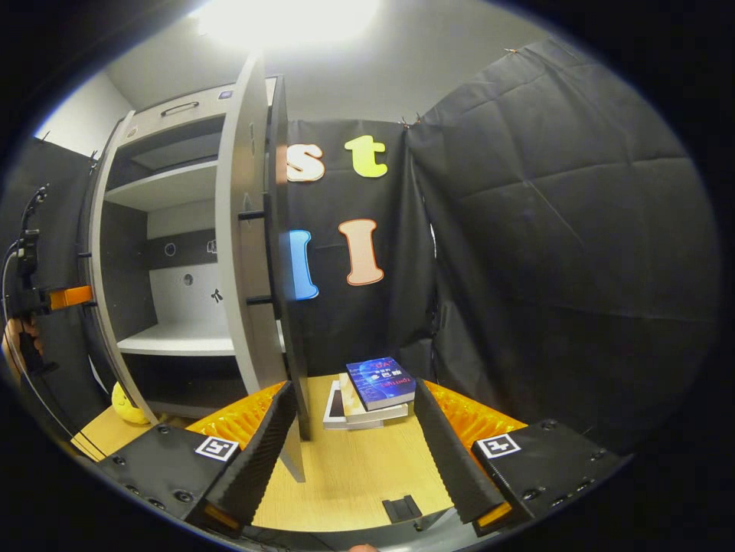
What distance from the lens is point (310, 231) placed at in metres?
1.00

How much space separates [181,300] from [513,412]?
1.19 metres

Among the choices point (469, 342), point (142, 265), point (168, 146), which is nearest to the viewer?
point (168, 146)

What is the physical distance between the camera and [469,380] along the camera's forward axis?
2.784 feet

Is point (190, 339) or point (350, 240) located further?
point (350, 240)

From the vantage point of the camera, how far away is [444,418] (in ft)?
0.30

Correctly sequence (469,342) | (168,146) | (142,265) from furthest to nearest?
1. (469,342)
2. (142,265)
3. (168,146)

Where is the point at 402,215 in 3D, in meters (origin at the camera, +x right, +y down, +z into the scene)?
(0.161, -0.310, 1.088)

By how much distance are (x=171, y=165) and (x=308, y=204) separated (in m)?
0.61

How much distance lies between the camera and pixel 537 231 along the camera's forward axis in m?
0.52

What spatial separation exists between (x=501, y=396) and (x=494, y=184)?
2.616 ft

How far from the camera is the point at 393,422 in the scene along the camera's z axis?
56.6cm

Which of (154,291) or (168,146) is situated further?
(154,291)

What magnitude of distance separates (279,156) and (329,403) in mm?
761

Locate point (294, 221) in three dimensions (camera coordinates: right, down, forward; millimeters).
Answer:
(-304, -262, 981)

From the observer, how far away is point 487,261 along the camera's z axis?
0.74m

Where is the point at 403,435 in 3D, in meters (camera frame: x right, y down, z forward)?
(0.099, 0.461, 0.503)

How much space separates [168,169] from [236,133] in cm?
70.6

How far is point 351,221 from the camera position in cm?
104.6

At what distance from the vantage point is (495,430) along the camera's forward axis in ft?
0.25

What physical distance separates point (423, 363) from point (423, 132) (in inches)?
47.54

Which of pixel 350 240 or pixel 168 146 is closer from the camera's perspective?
pixel 168 146

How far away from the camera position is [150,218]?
0.56m
